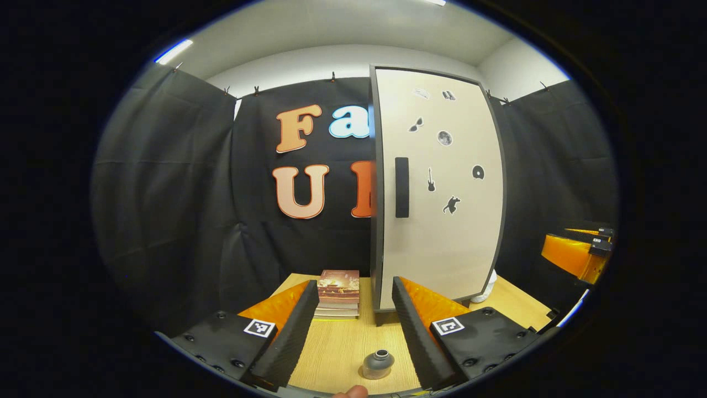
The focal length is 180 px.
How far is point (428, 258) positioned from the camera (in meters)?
0.425

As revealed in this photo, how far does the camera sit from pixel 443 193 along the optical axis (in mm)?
402

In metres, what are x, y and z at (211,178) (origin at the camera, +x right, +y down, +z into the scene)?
(-0.761, -0.138, 0.701)

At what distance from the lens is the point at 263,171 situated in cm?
92.5

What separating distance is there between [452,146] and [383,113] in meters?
0.199

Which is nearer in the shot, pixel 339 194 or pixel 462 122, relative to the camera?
pixel 462 122

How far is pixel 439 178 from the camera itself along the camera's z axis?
0.399 meters

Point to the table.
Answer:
(343,353)

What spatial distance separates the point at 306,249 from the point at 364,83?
120.3 cm

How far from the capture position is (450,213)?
40.7 centimetres

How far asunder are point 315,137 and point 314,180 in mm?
272

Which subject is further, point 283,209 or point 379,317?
point 283,209

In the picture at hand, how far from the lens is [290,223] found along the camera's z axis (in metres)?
0.942

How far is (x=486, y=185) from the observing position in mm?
392

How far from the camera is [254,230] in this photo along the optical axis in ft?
3.064

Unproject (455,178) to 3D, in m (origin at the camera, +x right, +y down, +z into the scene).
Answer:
(0.246, -0.066, 0.396)

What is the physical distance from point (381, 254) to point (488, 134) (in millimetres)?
493
